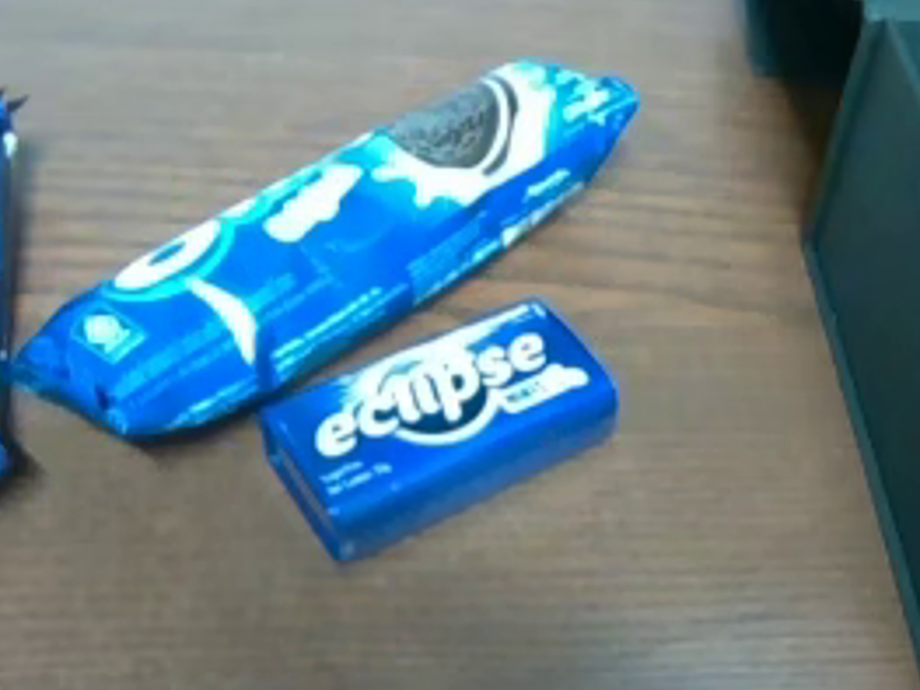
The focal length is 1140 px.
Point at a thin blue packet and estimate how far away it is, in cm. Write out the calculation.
Position in the image: (351, 243)
Edge pixels: (290, 176), (377, 328)
Apparent size = sqrt((377 - 290)**2 + (328 - 176)**2) = 175 px
Real size ~ 4.3 cm
Distance = focal length * real size / apparent size = 1140 * 4.3 / 175 = 28.0 cm
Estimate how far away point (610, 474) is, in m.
0.29
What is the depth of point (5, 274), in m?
0.29
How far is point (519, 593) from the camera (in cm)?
26.0
